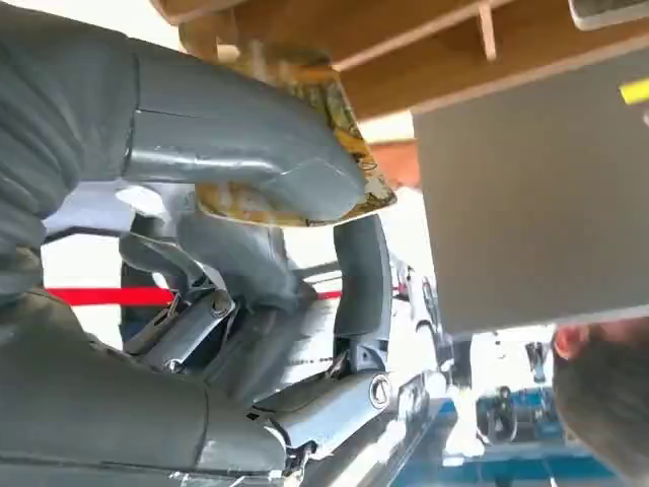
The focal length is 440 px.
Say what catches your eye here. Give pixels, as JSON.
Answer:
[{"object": "box", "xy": [407, 42]}, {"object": "yellow patterned card", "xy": [309, 74]}]

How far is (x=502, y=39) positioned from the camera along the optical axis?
0.188 metres

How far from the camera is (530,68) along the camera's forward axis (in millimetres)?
178

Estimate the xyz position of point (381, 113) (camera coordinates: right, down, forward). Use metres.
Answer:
(0.027, -0.061, 0.205)

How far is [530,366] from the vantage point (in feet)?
6.591

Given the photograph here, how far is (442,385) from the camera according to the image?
7.044 ft

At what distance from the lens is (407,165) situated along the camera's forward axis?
650mm

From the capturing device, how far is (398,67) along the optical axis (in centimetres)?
20.5

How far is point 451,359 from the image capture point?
2.127m

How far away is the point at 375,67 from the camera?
0.689 feet
